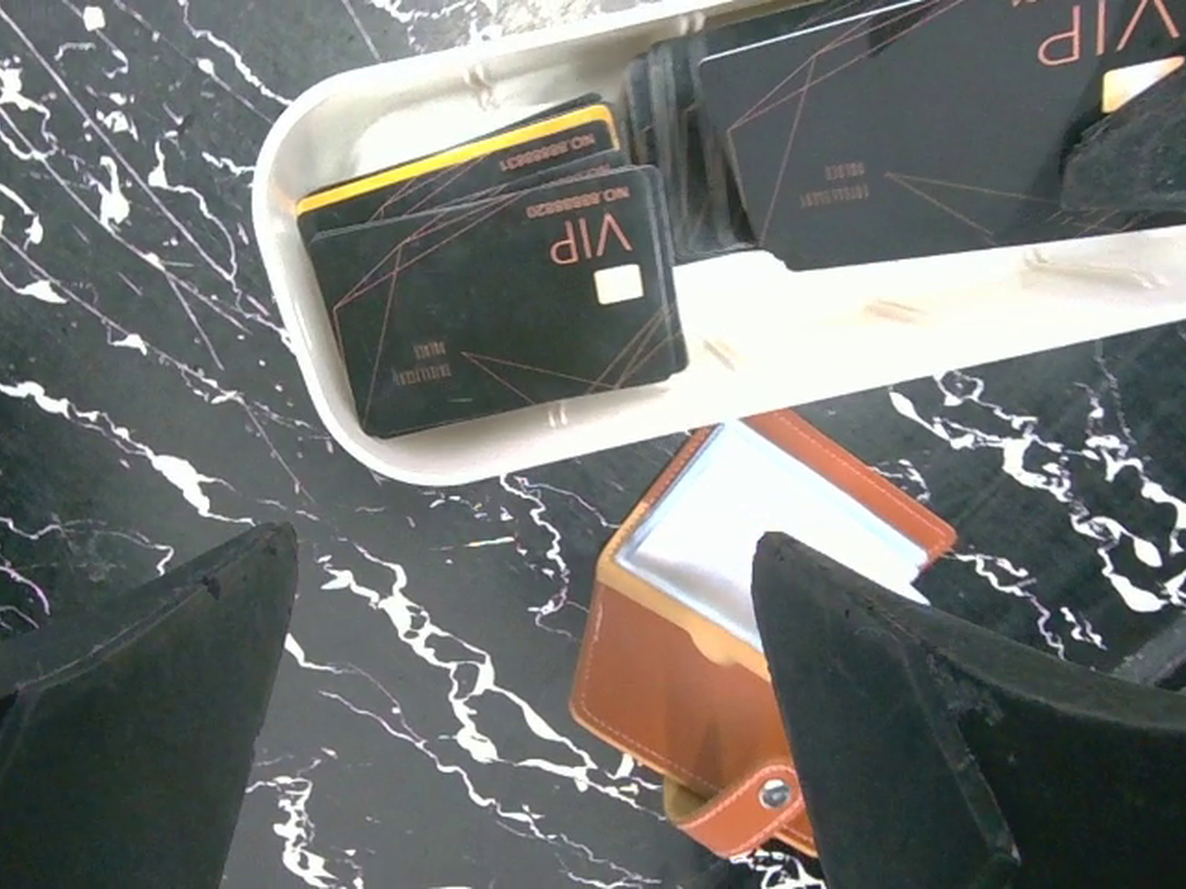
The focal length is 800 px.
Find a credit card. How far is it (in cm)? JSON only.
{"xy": [499, 306], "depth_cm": 20.5}
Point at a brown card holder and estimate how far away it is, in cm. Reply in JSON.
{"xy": [675, 699], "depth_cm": 27.6}
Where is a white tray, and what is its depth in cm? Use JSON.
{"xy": [784, 356], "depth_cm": 24.1}
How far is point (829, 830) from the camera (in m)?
0.112
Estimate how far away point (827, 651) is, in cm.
11.2
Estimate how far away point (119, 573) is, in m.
0.314
